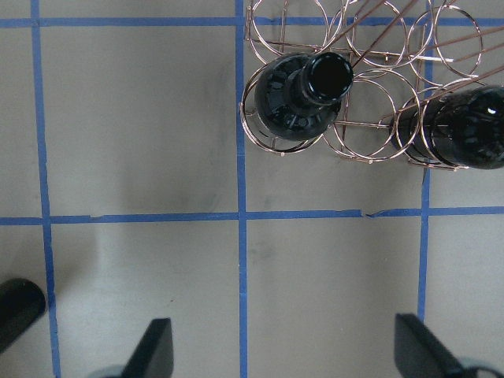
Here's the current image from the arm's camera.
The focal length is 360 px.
The bottle located at (302,88): lateral and vertical shift needed to align the TCP? Answer: The move is 0.6 inches to the right and 4.4 inches up.
Robot, how far forward along the tool axis is the bottle located at (302,88) from your fingertips? Answer: 2.6 inches forward.
